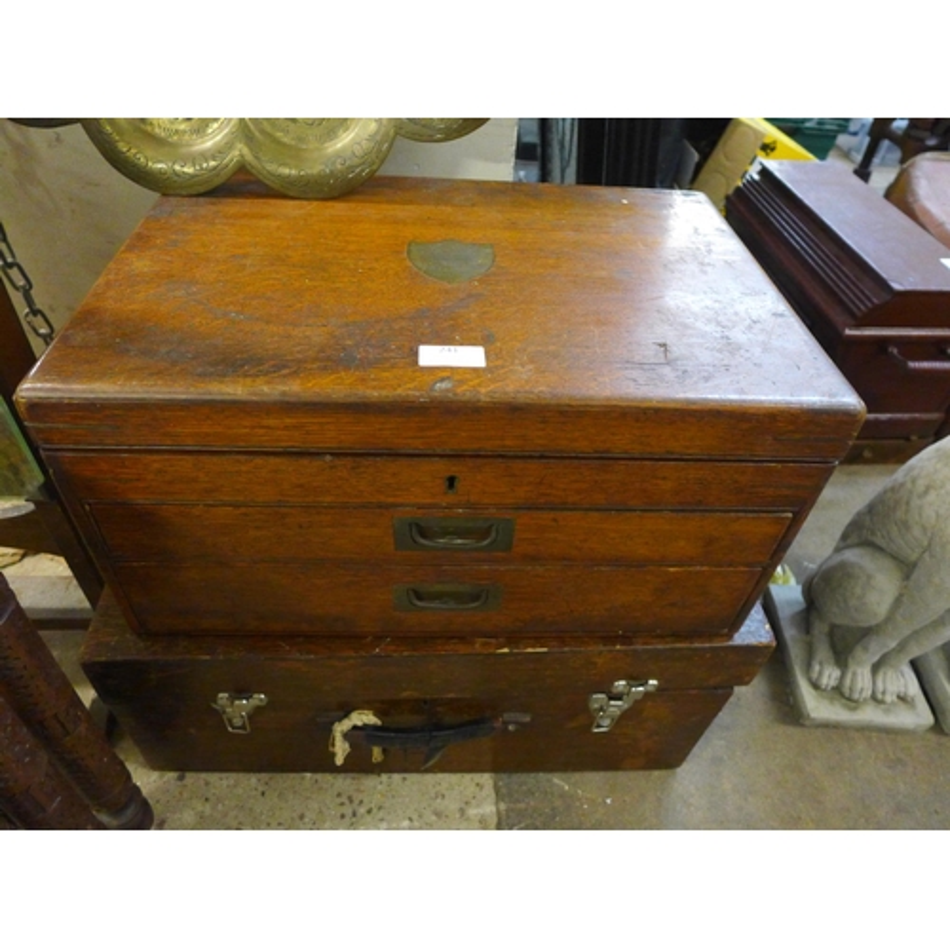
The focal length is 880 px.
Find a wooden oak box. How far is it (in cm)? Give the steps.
Position in the image: (441, 464)
Opposite edges: (19, 407), (857, 418)
Size in the image = √((857 - 19)² + (418 - 407)²) = 838 px
Physical size ≈ 45.9 cm
Distance = focal length · physical size / size in the image = 880 · 45.9 / 838 = 48.2 cm
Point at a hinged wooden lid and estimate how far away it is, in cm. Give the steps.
Position in the image: (493, 287)
Opposite edges: (71, 327), (812, 339)
Size in the image = √((812 - 71)² + (339 - 327)²) = 741 px
Physical size ≈ 39.6 cm
Distance = focal length · physical size / size in the image = 880 · 39.6 / 741 = 47.0 cm
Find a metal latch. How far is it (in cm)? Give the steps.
Position in the image: (618, 702)
Opposite edges: (591, 730), (656, 681)
Size in the image = √((656 - 591)² + (730 - 681)²) = 81 px
Physical size ≈ 5.6 cm
Distance = focal length · physical size / size in the image = 880 · 5.6 / 81 = 60.8 cm
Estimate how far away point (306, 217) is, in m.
0.558
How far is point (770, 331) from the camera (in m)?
0.490
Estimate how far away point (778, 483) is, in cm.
47.7
